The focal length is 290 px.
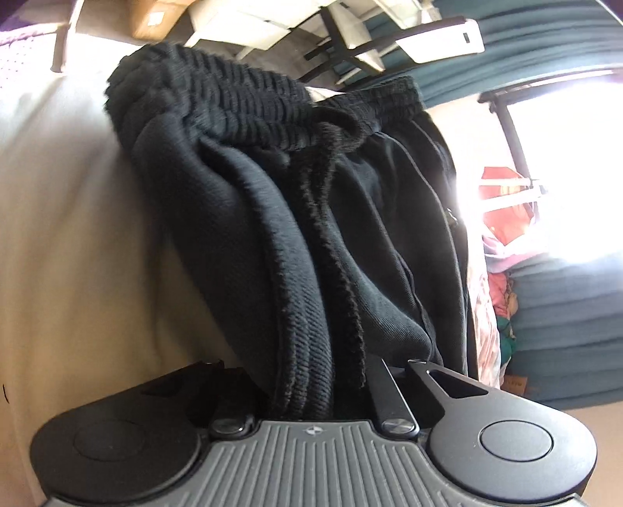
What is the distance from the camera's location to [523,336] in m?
1.718

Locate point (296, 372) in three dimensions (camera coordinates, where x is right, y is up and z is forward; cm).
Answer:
(-0.5, -2.6, 7.3)

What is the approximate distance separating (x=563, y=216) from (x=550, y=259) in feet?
1.115

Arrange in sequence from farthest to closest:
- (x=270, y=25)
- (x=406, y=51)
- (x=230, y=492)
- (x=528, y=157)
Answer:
(x=528, y=157)
(x=406, y=51)
(x=270, y=25)
(x=230, y=492)

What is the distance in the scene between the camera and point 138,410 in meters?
0.060

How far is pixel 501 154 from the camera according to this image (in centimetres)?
148.1

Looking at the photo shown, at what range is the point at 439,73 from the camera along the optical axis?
138.2cm

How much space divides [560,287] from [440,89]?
5.033ft

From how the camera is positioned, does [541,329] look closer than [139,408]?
No

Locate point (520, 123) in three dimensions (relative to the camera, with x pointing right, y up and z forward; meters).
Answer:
(1.383, 1.003, 1.410)

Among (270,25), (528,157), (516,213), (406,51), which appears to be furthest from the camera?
(528,157)

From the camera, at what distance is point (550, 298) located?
1.534m

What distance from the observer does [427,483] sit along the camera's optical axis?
42 millimetres

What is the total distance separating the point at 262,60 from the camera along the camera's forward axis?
1.180 m

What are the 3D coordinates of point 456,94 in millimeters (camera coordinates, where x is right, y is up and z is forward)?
(879, 1105, 1407)

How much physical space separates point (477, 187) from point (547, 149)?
832 millimetres

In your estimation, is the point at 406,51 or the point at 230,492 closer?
the point at 230,492

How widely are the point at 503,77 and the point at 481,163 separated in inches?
24.50

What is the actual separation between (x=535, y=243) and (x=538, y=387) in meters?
1.312

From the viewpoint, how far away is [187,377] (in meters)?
0.080

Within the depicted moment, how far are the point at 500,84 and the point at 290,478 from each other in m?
2.053

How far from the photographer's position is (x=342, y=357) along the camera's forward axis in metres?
0.082

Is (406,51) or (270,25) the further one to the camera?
(406,51)
